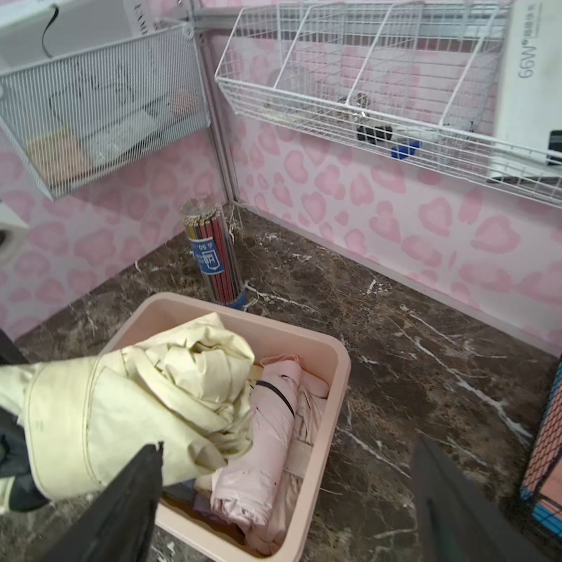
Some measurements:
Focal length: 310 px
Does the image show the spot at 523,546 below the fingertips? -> yes
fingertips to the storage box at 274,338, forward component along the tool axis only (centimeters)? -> 26.6 cm
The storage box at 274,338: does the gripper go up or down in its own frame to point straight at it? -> down
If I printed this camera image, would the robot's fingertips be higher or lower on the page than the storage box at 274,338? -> lower
